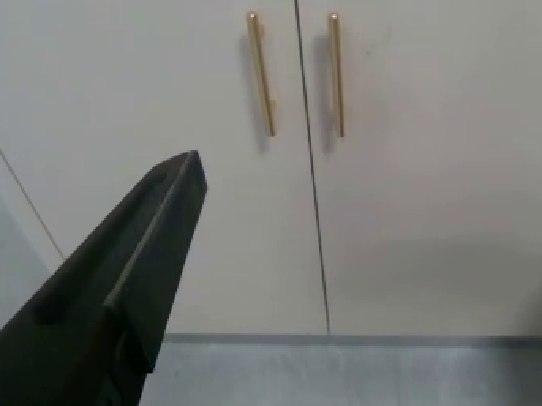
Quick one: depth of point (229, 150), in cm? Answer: Approx. 63.4 centimeters
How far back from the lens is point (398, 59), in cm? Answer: Approx. 51.5 centimeters
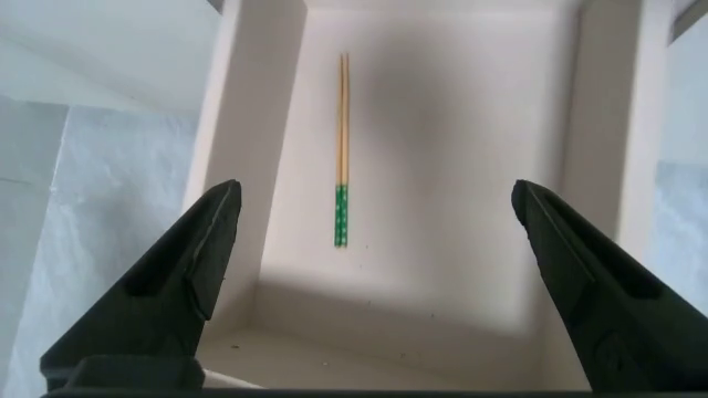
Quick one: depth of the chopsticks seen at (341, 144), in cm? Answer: Approx. 45.3 centimeters
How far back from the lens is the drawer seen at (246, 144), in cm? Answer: Approx. 40.3 centimeters
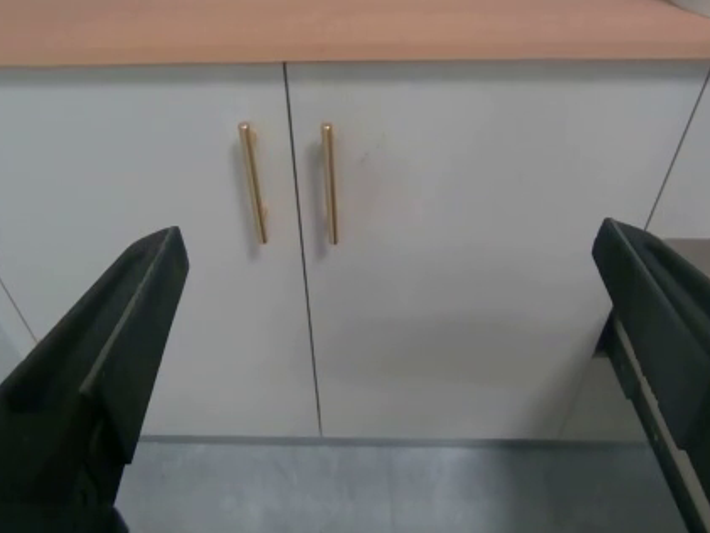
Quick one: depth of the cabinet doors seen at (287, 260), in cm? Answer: Approx. 64.8 centimeters
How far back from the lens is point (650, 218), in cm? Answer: Approx. 60.2 centimeters
